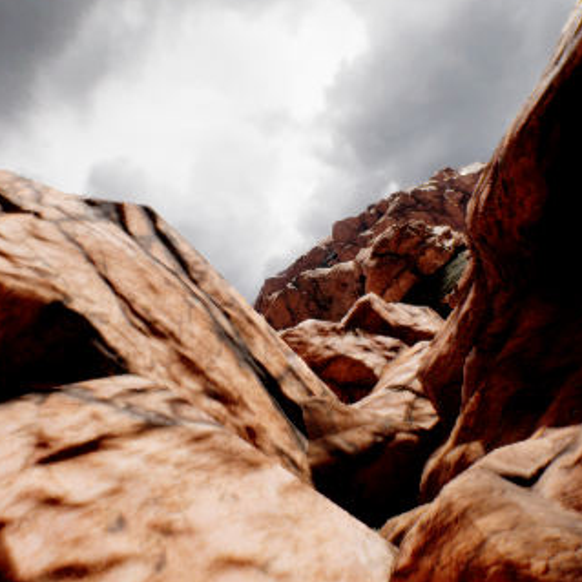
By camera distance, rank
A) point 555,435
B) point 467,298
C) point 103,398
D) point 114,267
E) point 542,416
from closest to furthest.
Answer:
point 555,435
point 542,416
point 103,398
point 114,267
point 467,298

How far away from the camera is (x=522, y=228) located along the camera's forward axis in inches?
441

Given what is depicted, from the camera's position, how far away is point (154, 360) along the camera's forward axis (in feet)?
44.9

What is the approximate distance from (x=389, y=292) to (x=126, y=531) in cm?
6834

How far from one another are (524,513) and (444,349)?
13237 millimetres

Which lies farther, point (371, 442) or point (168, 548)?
point (371, 442)

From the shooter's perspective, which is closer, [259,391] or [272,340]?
[259,391]

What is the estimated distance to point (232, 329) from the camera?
18576 mm

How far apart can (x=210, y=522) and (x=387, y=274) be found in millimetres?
68725

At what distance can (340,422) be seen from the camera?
1830 cm

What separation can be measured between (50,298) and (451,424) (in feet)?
35.9

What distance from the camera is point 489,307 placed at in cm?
1562

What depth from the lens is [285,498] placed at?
825 centimetres

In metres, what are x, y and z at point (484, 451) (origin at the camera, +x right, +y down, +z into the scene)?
(3.51, 2.92, 10.99)

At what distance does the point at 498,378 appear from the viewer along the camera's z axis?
11.6m

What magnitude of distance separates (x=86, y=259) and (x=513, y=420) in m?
10.2

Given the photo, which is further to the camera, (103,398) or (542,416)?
(103,398)

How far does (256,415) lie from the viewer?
16.4 metres

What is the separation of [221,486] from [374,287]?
68742 millimetres

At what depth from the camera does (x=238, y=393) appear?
1632cm

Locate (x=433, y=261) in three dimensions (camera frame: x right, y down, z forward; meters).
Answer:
(16.95, -3.64, 70.92)

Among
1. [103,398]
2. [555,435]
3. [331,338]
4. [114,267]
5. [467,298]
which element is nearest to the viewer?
[555,435]

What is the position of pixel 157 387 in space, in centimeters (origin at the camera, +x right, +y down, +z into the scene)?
(-255, 182, 1108)
